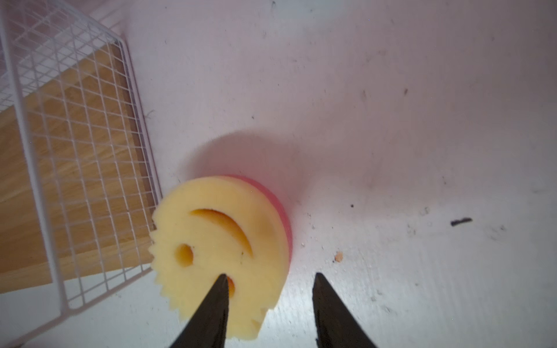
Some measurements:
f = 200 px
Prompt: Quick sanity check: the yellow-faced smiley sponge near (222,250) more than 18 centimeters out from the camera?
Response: No.

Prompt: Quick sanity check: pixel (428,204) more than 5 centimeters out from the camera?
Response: Yes.

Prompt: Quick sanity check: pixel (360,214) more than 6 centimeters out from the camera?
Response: Yes.

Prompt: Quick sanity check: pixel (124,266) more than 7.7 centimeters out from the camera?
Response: Yes.

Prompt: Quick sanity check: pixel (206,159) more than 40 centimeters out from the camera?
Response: No.

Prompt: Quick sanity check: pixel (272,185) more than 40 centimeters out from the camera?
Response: No.

